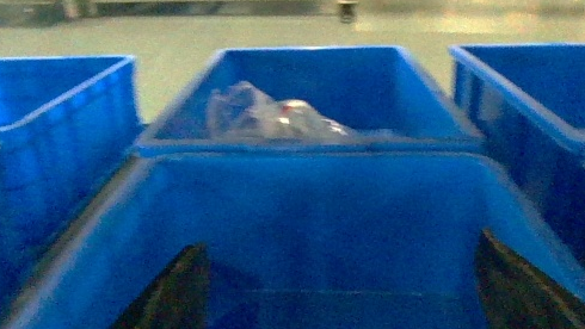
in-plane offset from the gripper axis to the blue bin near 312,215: right 0.5 cm and down 22.2 cm
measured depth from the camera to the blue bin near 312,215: 47.1 cm
